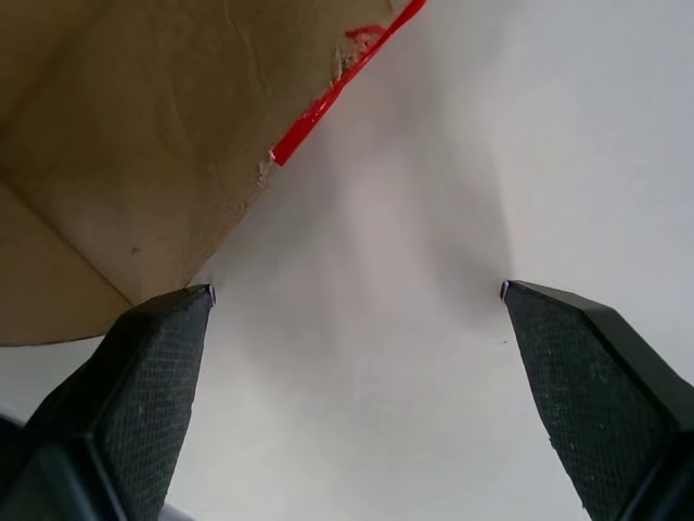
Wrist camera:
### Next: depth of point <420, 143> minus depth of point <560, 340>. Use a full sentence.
In this image, point <420, 143> is behind point <560, 340> by roughly 26 mm.

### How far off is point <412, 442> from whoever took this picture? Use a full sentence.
Point <412, 442> is at a depth of 113 mm.

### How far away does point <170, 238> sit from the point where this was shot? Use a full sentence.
The distance from the camera to point <170, 238> is 99 mm.

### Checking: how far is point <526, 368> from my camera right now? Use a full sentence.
Along the camera's viewing axis, point <526, 368> is 93 mm out.

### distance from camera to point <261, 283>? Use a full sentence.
From where the picture was taken, point <261, 283> is about 109 mm away.

